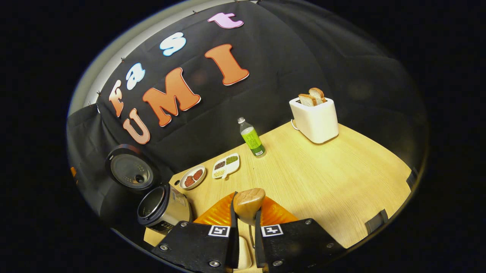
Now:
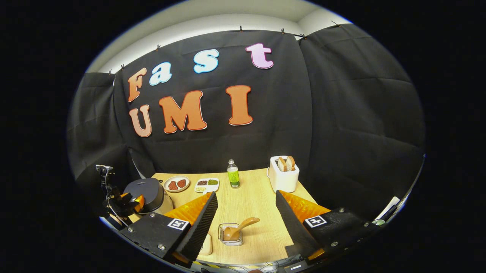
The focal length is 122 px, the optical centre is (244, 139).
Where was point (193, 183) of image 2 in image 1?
[210, 169]
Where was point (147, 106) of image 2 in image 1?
[134, 109]
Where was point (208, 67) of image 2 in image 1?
[177, 46]
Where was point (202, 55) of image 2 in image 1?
[166, 41]
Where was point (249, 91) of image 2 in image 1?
[231, 47]
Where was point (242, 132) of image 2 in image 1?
[243, 88]
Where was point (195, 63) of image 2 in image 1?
[163, 50]
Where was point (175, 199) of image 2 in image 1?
[193, 196]
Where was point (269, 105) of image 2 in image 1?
[258, 54]
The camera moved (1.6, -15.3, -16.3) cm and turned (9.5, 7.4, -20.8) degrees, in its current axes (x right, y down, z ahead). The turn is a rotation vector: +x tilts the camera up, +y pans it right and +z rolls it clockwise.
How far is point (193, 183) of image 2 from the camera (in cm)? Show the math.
In image 1: (210, 169)
Lens distortion: too large to triangulate
Depth ≈ 76.8 cm
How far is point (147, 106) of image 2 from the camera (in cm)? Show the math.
In image 1: (134, 109)
Lens distortion: too large to triangulate
Depth ≈ 74.1 cm
